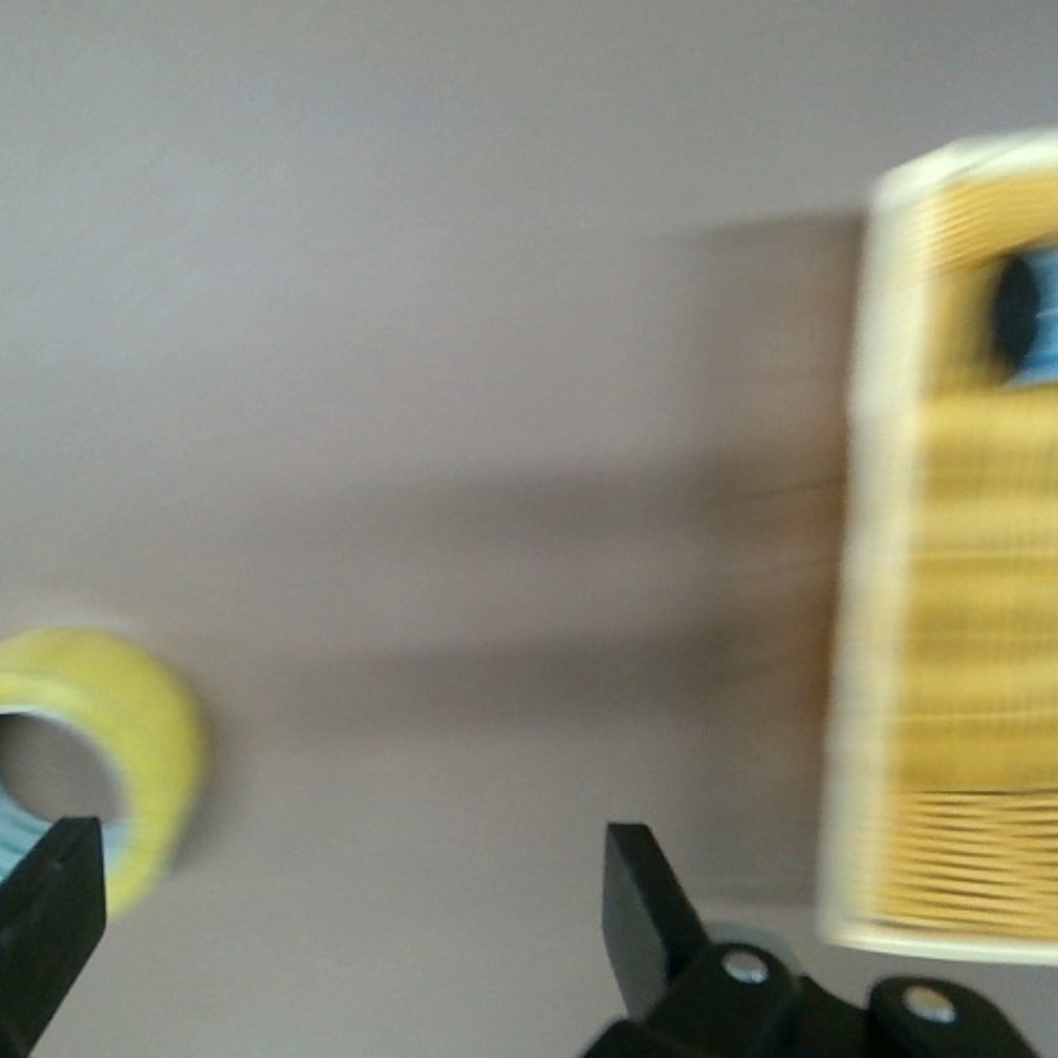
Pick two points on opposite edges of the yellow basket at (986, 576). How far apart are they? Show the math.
True size ≈ 28.3 cm
Edge pixels: (968, 142), (968, 959)
Size in pixels = 959 − 142 = 817 px
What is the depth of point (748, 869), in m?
0.366
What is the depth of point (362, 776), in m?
0.363
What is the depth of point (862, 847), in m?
0.305
